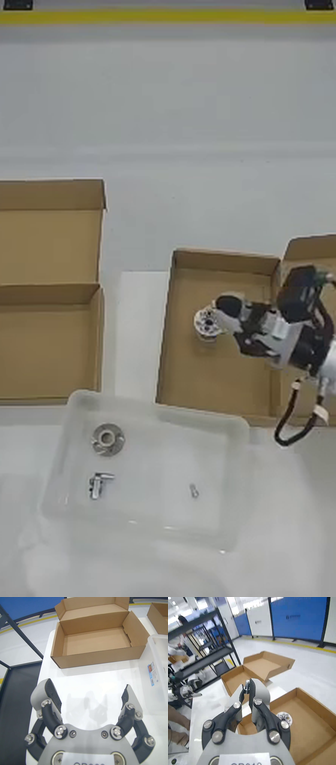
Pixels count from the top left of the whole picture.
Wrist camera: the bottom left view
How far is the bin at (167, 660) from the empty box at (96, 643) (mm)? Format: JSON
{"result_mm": 270}
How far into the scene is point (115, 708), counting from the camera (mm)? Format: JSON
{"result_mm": 214}
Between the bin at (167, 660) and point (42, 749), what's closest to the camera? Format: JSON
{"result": "point (42, 749)"}
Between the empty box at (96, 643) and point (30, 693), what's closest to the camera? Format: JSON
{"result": "empty box at (96, 643)"}
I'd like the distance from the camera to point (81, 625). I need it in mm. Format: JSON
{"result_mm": 337}
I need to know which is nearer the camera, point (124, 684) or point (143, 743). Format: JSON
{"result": "point (143, 743)"}
